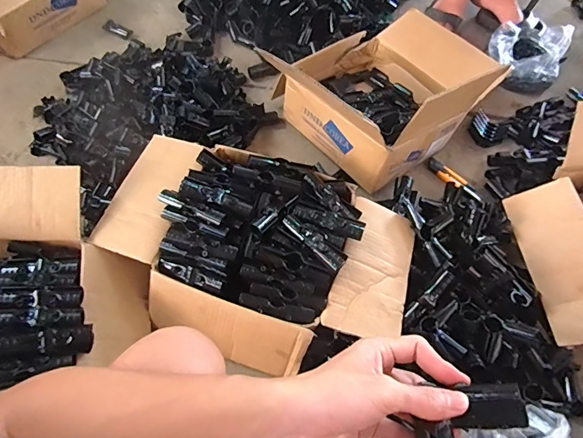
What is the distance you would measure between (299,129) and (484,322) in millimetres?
566

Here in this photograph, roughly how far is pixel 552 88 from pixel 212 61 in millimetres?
964

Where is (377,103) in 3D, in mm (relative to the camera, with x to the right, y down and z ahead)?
(207, -278, 995)

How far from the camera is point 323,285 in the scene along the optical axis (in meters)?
0.713

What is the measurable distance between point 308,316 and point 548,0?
1385 millimetres

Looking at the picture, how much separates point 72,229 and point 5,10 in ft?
2.176

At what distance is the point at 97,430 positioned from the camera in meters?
0.300

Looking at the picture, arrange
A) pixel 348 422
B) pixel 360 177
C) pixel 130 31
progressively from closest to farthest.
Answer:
1. pixel 348 422
2. pixel 360 177
3. pixel 130 31

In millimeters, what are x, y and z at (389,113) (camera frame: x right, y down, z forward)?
(229, -248, 969)

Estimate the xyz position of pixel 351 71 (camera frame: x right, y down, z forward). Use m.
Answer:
(0.159, -0.390, 1.085)

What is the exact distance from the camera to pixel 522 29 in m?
1.194

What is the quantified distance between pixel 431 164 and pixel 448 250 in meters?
0.280

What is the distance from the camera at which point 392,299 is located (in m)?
0.750

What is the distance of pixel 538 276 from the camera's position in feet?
2.804

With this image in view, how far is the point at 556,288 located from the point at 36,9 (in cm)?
137.5

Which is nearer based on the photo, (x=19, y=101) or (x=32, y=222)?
(x=32, y=222)

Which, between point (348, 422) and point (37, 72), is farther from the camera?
point (37, 72)

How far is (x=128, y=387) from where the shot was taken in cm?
31.5

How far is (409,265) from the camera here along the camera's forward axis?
79.5cm

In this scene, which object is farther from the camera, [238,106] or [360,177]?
[238,106]

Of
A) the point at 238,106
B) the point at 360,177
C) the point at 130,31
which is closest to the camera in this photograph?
the point at 360,177

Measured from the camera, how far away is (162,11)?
1.205 metres

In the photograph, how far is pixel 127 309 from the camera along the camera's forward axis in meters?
0.767
